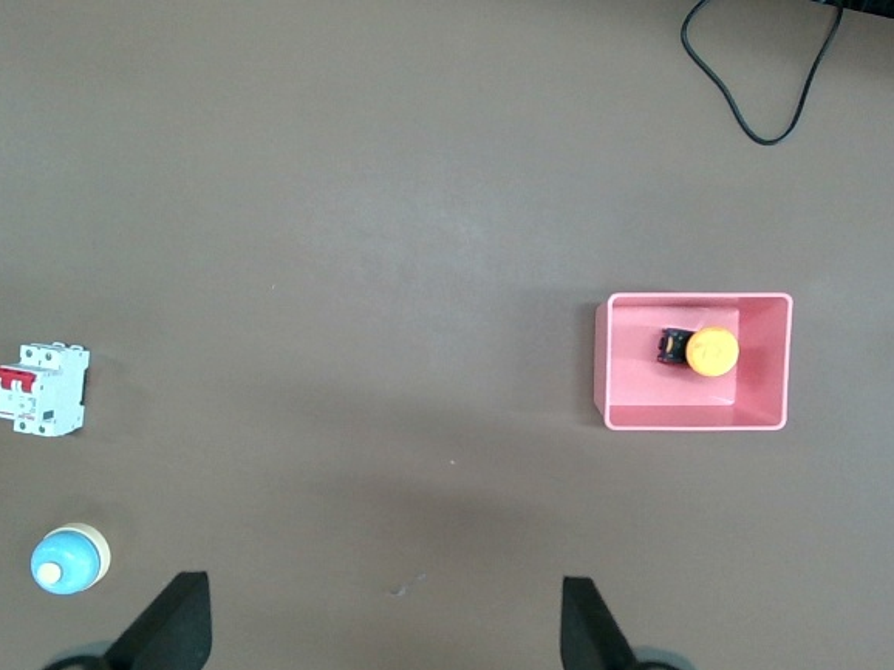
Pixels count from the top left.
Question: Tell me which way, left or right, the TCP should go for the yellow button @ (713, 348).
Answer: Right, no doubt.

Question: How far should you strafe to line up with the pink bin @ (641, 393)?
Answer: For the pink bin @ (641, 393): 20.5 centimetres right.

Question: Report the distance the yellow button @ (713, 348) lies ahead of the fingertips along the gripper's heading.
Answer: 29.9 centimetres or so.

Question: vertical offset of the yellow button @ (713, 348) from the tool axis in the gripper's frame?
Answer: Should be 4.4 centimetres up.

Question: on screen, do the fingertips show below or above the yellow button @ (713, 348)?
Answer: The fingertips appear below the yellow button @ (713, 348) in the image.

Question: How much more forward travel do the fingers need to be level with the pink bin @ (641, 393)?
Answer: About 37.8 centimetres.

